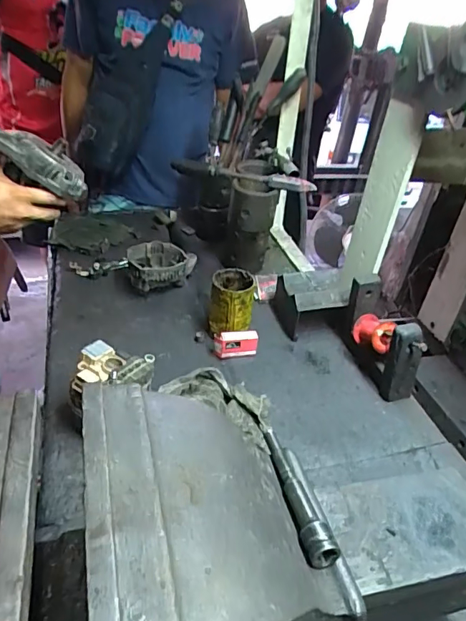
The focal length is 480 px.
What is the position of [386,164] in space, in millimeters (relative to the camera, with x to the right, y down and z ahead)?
(326, -312, 1029)

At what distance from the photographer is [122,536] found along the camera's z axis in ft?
0.929

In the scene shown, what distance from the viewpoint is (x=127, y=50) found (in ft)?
3.358

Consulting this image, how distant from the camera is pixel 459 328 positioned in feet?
7.572

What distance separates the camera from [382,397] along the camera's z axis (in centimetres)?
79.9

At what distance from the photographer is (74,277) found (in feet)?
3.350

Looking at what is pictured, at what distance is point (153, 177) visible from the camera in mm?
1400

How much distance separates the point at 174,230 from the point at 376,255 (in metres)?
0.492

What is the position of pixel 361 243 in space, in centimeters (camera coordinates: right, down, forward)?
(31.0, -16.2, 117.3)

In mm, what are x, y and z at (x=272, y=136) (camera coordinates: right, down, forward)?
(100, -443, 1224)

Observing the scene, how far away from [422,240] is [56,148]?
2.282 metres

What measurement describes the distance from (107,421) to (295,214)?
92.5 cm

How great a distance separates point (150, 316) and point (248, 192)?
0.982 feet

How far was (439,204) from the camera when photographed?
234.8cm

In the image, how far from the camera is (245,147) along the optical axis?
3.735 ft

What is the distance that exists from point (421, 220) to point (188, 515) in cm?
252.7

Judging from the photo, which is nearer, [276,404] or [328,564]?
[328,564]

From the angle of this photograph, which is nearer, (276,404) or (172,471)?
(172,471)

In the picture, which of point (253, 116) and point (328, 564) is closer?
point (328, 564)

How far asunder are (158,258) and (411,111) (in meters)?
0.584

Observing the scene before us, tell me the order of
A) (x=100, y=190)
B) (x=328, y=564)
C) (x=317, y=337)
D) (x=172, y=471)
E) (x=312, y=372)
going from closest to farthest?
1. (x=172, y=471)
2. (x=328, y=564)
3. (x=312, y=372)
4. (x=317, y=337)
5. (x=100, y=190)

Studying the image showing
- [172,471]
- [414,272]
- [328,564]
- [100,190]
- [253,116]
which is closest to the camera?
[172,471]

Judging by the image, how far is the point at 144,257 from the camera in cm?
103.4
